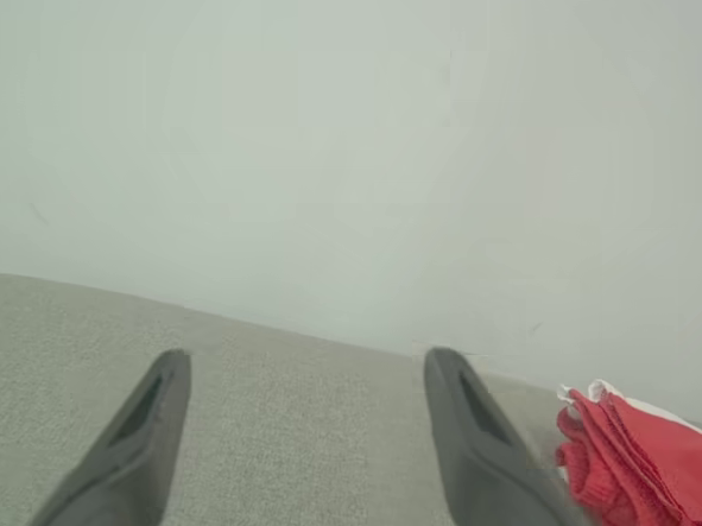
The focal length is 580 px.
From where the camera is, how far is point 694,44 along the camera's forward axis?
2.025 feet

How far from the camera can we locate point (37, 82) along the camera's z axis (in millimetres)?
603

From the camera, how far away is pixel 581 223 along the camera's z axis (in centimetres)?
65.9

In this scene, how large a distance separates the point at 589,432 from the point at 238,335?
10.55 inches

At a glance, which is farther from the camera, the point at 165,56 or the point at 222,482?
the point at 165,56

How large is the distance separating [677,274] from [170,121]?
1.900ft

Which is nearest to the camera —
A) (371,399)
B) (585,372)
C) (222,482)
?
(222,482)

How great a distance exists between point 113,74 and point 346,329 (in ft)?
1.211

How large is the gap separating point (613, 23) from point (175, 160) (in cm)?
45.5

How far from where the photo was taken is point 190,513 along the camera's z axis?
0.259 metres

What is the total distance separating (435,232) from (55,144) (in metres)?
0.422

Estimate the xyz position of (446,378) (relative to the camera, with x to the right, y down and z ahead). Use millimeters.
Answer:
(16, 19, 97)

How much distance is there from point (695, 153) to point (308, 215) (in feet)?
1.334

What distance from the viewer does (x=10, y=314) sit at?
1.357 feet

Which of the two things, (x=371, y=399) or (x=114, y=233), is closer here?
(x=371, y=399)

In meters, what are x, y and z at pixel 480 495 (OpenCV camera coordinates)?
(0.018, 0.032, 0.077)

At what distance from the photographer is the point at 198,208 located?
0.641 metres

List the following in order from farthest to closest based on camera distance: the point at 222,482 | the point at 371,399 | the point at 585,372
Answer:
the point at 585,372 → the point at 371,399 → the point at 222,482

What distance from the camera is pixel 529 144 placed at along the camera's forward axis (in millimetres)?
637

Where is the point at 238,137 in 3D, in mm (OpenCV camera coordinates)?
(-118, -131, 624)

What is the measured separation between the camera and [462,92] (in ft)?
2.041

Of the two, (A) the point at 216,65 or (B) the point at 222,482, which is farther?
(A) the point at 216,65

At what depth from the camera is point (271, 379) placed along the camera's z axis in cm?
40.1
